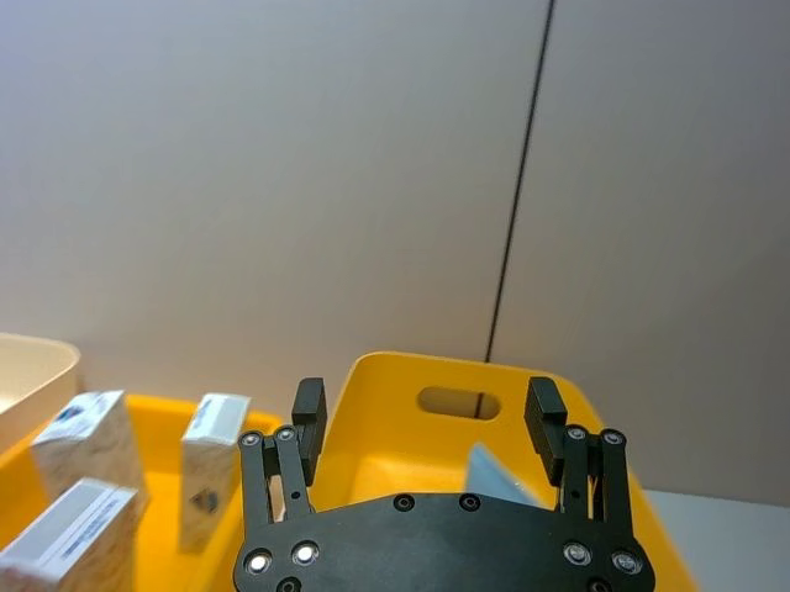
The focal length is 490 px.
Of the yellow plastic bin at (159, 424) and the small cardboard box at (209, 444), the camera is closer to the small cardboard box.
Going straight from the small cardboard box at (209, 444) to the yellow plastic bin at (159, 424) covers 121 millimetres.
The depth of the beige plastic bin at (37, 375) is 480 millimetres.
